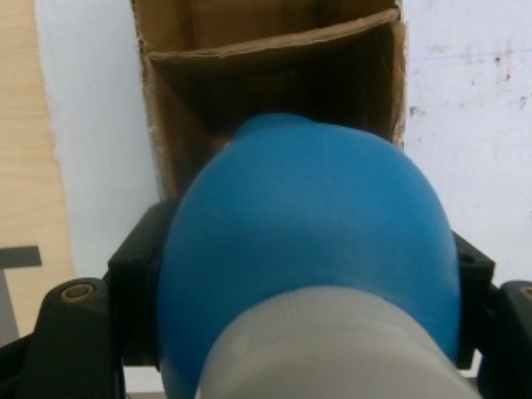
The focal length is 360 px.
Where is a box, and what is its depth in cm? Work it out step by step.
Pixel: (258, 49)
Edges: (145, 98), (403, 98)
Size in the image = 403 - 145 = 258 px
Physical size: about 10.1 cm
Distance = focal length * physical size / size in the image = 360 * 10.1 / 258 = 14.1 cm
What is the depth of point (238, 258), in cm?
6.8
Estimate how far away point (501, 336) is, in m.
0.07
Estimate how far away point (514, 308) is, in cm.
6.5
